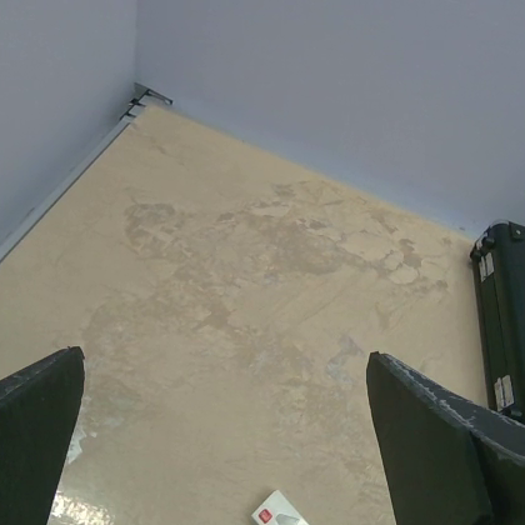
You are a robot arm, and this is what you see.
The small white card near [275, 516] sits 277 mm from the gripper's fingertips.
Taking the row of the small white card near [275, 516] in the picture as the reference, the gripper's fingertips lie above it.
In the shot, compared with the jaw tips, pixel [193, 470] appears lower.
